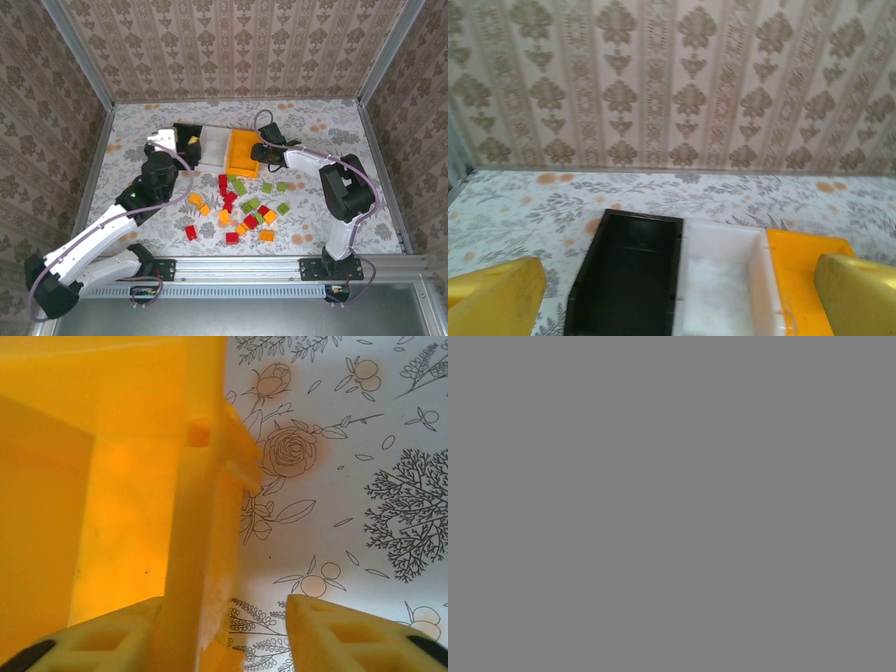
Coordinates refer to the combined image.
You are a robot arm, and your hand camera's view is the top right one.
From the jaws, how far left or right is the white bin near (728, 301)?
Estimate: 7.5 cm right.

From the jaws, how far left or right is the orange bin near (798, 280)?
Estimate: 18.8 cm right.

From the jaws, how far left or right is the black bin near (629, 280)?
Estimate: 6.8 cm left.

Along the approach direction, how far is the orange bin near (798, 280) past the fingertips?
About 23.0 cm, forward only.

How far off is the black bin near (629, 280) from whoever took this picture?
Close to 39.5 cm.

